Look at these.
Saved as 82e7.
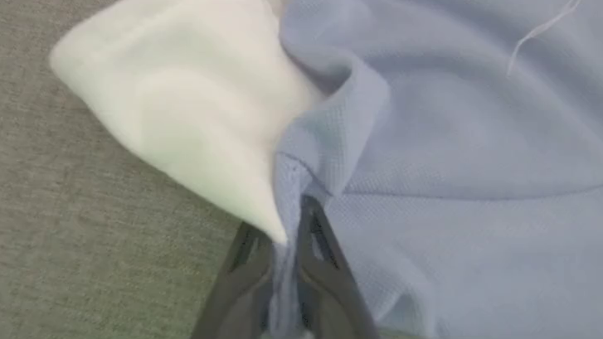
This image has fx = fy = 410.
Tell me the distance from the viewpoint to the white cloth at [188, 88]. 0.107 m.
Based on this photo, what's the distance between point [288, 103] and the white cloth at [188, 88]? 0.029 m.
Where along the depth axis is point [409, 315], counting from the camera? 0.111 m.
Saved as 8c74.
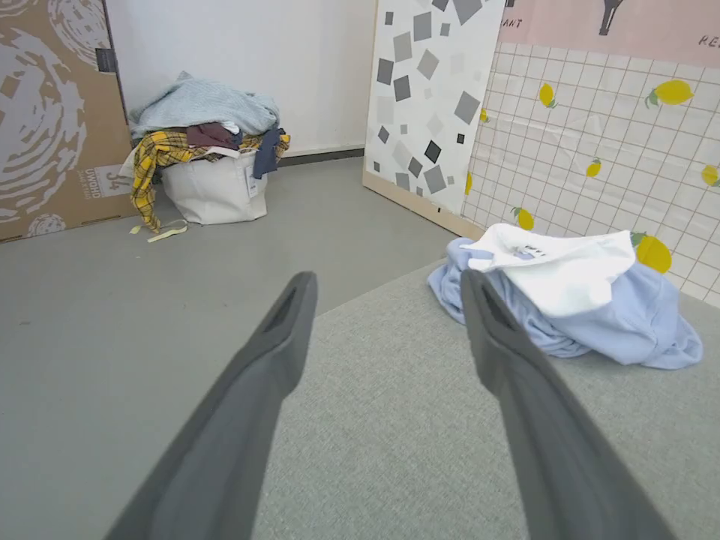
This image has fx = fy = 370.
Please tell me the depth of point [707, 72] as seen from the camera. 0.667 m.
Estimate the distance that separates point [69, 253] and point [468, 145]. 1.302 m.
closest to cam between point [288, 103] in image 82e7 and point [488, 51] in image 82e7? Point [288, 103] in image 82e7.
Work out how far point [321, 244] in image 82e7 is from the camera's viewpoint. 0.094 m.
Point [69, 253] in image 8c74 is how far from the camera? 1.142 m.
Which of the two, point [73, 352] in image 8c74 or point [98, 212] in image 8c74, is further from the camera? Point [98, 212] in image 8c74.
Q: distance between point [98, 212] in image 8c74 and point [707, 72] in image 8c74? 1.717 m.
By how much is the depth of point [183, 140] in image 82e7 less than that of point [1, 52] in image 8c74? 0.800 m.
